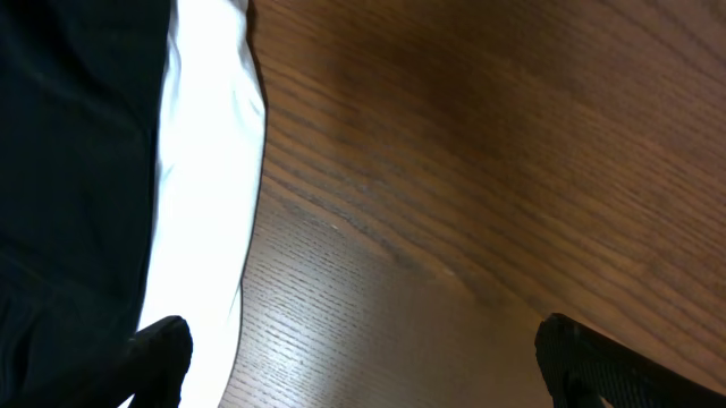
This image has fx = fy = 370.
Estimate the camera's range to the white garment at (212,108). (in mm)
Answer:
That's 217 mm.
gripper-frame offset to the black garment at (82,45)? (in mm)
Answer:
Approximately 156 mm to the left, 62 mm up and 148 mm forward.
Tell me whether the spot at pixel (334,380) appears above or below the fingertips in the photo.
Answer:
The spot at pixel (334,380) appears below the fingertips in the photo.
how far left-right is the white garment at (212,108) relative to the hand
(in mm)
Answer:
About 90 mm to the left, I think.
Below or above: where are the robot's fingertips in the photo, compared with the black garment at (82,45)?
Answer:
The robot's fingertips appear below the black garment at (82,45) in the photo.
